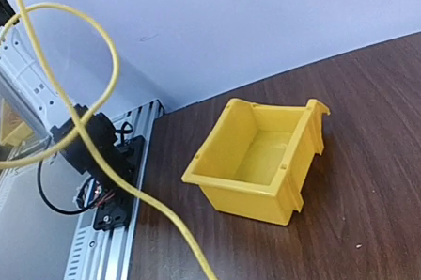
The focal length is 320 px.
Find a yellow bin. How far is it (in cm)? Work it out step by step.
Pixel: (258, 163)
Opposite edges: (209, 134), (308, 170)
Size in the image = sqrt((308 - 209)^2 + (170 - 134)^2) = 105 px
Physical size ≈ 12.8 cm
Distance from the camera = focal length * physical size / size in the image = 320 * 12.8 / 105 = 39.0 cm
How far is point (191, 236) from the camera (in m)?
0.396
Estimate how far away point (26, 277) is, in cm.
47.6
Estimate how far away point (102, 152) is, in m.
0.468
